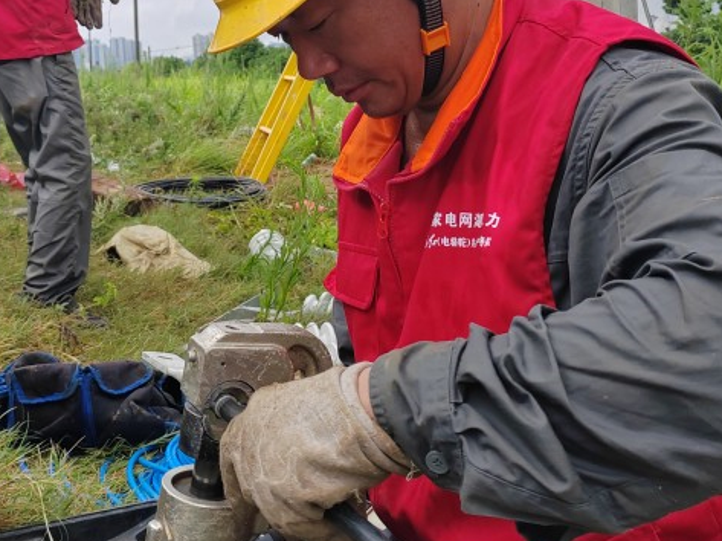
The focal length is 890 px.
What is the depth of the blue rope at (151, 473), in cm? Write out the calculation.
Endpoints: (103, 492), (192, 458)
Actual span ≈ 27.2 cm
Span in pixels = √((192 − 103)² + (492 − 458)²) = 95 px
Distance from the camera = focal length × actual span ÷ span in pixels = 890 × 27.2 ÷ 95 = 254.8 cm
